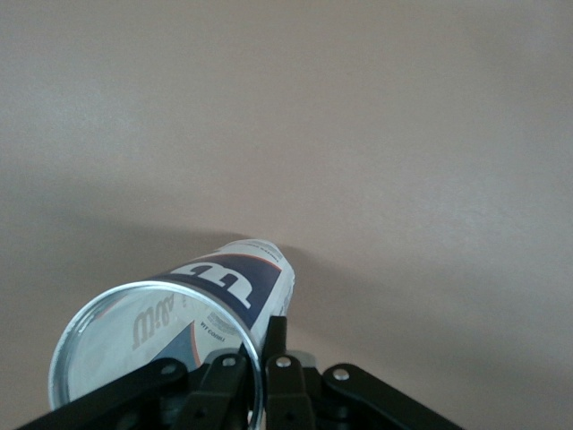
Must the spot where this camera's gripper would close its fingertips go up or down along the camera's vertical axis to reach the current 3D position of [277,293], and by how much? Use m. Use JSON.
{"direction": "up", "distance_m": 0.021}

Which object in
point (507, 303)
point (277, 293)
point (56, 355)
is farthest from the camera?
point (507, 303)

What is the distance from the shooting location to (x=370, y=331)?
14.28 inches

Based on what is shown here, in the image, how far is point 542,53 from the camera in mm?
353

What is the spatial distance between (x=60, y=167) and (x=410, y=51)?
0.37 meters

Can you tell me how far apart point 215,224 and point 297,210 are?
0.276ft

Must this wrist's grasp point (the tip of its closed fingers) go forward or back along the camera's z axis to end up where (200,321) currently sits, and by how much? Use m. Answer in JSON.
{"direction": "forward", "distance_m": 0.034}

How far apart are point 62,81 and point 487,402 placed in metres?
0.55

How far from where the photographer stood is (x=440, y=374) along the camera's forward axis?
0.37 metres

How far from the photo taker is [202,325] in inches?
7.78

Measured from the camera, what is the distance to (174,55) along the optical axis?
1.109 ft

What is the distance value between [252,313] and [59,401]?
8.4cm

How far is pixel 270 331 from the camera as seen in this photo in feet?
0.48

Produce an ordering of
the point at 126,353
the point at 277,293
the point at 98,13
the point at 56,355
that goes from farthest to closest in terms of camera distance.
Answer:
the point at 98,13 → the point at 277,293 → the point at 126,353 → the point at 56,355

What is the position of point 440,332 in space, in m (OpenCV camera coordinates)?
(0.160, 0.121, 0.366)

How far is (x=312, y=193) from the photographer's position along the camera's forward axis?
1.154 ft

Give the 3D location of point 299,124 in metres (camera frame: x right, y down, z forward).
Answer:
(0.010, -0.094, 0.347)

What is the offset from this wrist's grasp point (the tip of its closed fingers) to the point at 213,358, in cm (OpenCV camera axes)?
(-1.8, -1.0, -3.6)

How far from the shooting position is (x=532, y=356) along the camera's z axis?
14.67 inches

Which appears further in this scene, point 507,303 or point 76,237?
point 507,303

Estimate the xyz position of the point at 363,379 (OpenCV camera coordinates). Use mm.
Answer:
(23, 50, 108)

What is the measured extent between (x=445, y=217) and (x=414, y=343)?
0.14 metres

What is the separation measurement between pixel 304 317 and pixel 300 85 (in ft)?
0.77

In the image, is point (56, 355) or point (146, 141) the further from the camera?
point (146, 141)

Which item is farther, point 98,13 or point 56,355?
point 98,13

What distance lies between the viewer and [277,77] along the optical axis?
34.4 cm

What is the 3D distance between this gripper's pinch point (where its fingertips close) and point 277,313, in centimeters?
2.0
